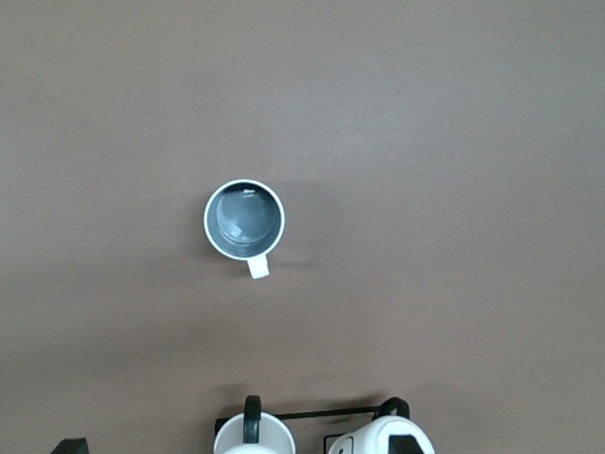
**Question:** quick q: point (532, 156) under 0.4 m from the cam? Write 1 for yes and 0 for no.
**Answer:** 0

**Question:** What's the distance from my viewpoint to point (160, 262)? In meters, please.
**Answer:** 0.611 m.

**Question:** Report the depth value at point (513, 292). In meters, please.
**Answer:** 0.643 m.

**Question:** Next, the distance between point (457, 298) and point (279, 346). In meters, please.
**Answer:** 0.230 m.

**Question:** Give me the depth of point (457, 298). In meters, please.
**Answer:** 0.639 m.

